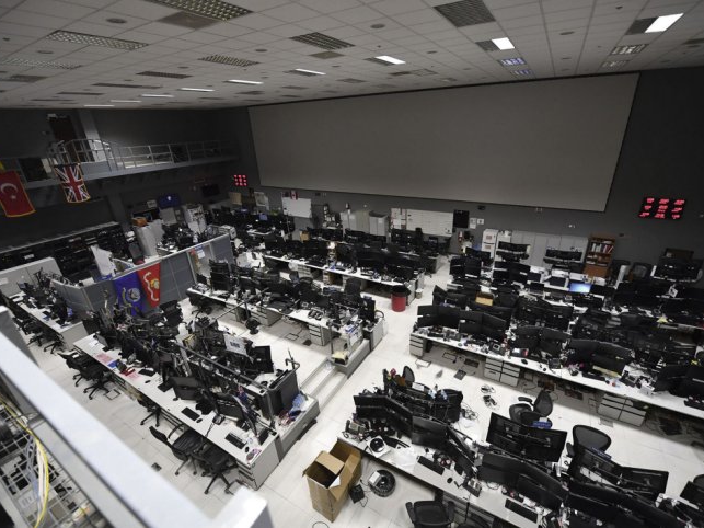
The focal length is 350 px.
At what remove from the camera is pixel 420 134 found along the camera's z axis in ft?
39.9

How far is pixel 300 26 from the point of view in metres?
4.19

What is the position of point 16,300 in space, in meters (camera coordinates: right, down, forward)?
(-9.31, 1.01, 10.02)

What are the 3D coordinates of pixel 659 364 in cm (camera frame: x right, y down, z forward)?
(531, 172, 583)

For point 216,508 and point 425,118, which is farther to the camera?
point 425,118

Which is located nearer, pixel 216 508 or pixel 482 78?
pixel 216 508

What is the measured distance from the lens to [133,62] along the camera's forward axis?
5447mm

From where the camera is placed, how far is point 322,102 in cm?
1373

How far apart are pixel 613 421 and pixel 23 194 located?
16.1 metres

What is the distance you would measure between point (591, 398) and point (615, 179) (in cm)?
647

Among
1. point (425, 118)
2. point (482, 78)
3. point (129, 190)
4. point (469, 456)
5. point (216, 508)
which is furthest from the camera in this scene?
point (129, 190)

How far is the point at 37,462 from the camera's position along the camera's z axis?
1434 mm

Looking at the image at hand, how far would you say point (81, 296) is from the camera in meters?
8.60

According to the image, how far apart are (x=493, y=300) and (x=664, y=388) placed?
11.1 ft

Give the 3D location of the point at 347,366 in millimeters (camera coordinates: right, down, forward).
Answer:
(-77, 2060, 7031)

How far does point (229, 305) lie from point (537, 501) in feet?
25.5

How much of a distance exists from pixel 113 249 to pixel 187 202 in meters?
4.26

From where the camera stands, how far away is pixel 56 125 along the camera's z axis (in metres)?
12.8

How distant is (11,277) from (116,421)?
7107 millimetres

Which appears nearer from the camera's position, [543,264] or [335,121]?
[543,264]

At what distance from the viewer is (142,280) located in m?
9.22

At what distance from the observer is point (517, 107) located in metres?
10.2

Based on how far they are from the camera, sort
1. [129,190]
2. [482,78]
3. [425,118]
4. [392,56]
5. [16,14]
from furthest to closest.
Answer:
[129,190]
[425,118]
[482,78]
[392,56]
[16,14]
